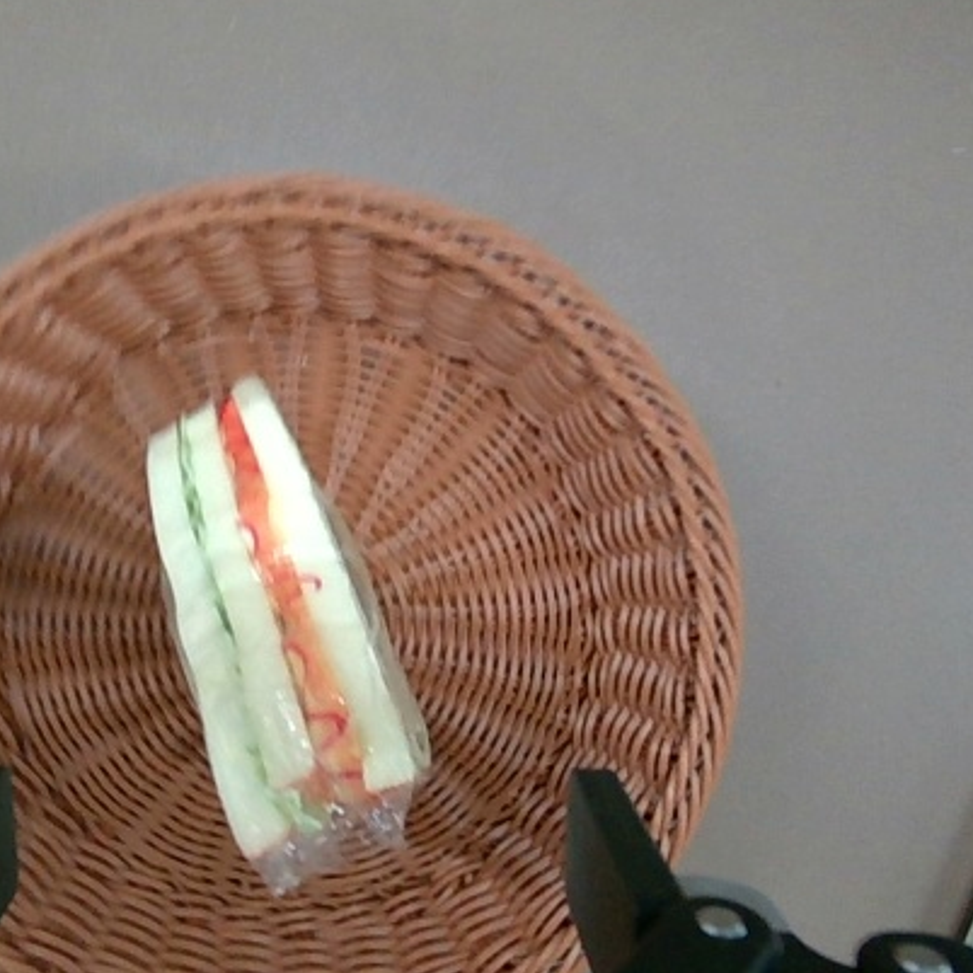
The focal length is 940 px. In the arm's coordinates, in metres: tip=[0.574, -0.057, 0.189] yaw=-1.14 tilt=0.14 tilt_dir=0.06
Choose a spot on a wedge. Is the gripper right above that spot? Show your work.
Wedge: pixel (286, 635)
Going straight down, the gripper lands at: (303, 681)
Error right in the picture ~ -0.004 m
Error up in the picture ~ 0.011 m
Picture right, in the arm's axes = (cos(yaw), sin(yaw)) = (cos(-1.14), sin(-1.14)) = (0.418, -0.909)
Picture up, in the arm's axes = (-sin(yaw), cos(yaw)) = (0.909, 0.418)
Move = error right * picture right + error up * picture up = -0.004 * (0.418, -0.909) + 0.011 * (0.909, 0.418) = (0.008, 0.008) m
Goal = tip + move = (0.574, -0.057) + (0.008, 0.008) = (0.582, -0.049) m
Length of the move = sqrt(0.008**2 + 0.008**2) = 0.011 m
Lined up (within 0.02 m)? 0.011 < 0.02, so yes
